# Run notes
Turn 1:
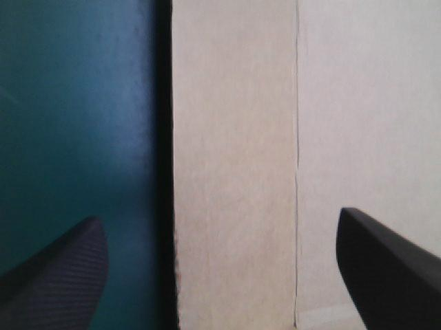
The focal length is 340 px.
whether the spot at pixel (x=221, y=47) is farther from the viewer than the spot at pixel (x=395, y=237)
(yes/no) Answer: yes
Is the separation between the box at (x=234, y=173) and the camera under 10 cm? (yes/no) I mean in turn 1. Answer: no
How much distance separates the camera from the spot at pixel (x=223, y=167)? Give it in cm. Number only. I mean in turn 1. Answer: 22.2
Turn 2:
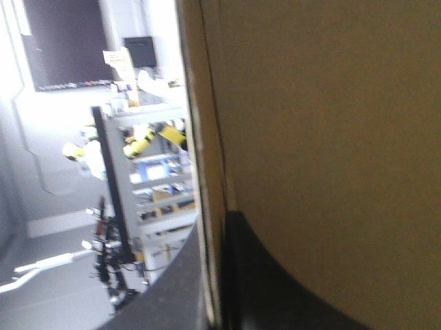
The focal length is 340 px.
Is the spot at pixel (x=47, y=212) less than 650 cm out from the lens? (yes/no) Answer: yes
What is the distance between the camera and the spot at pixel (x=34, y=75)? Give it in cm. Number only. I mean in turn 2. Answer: 421.4
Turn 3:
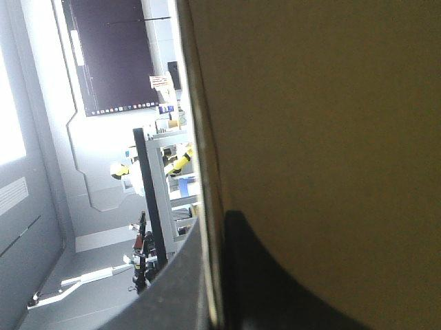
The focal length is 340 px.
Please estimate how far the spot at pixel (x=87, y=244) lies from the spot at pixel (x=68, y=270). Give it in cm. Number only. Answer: 41.5
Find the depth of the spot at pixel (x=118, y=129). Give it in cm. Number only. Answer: 456.3
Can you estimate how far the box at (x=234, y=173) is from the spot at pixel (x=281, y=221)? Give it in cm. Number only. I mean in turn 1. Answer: 5.0
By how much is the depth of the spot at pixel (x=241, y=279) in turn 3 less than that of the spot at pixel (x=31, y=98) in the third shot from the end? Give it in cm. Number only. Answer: 10.7
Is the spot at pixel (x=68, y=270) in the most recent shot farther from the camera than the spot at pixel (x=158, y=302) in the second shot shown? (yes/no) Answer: yes
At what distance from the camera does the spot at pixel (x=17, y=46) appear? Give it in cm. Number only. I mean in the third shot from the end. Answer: 18.1
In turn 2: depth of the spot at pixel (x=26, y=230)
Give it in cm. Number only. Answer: 467.4
